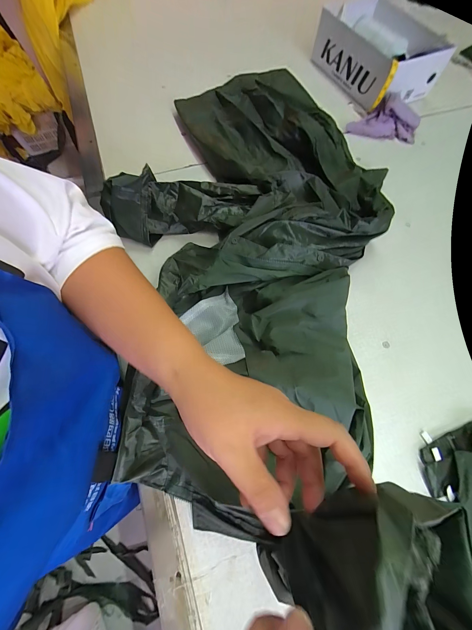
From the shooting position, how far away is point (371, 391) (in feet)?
1.45

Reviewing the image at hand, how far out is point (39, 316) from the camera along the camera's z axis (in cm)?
17.7

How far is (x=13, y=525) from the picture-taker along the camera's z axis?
0.14m

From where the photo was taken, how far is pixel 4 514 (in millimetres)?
134

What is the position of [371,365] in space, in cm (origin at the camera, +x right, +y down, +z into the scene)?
(26.2, 9.8, 46.7)

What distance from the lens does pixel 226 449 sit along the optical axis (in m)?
0.14

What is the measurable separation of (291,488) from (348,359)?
24.3 centimetres

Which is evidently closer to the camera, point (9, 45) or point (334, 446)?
point (334, 446)

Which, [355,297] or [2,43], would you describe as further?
[2,43]

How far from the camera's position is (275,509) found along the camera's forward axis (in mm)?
142

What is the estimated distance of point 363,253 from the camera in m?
0.54

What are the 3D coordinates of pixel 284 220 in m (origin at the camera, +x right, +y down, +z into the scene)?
(0.099, -0.192, 0.488)

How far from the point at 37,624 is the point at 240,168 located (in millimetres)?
1740

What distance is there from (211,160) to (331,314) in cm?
50.6

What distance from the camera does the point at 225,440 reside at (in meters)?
0.14

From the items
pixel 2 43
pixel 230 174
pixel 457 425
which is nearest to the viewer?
pixel 457 425

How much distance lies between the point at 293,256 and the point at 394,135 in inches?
26.89

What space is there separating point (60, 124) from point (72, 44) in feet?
3.18

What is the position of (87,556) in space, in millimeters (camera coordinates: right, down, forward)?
(-621, 1007, 1004)

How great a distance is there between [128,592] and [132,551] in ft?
0.43

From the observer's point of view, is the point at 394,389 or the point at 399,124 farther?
the point at 399,124

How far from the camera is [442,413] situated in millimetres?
438

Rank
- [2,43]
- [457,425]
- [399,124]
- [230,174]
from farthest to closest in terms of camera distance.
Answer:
[2,43]
[399,124]
[230,174]
[457,425]
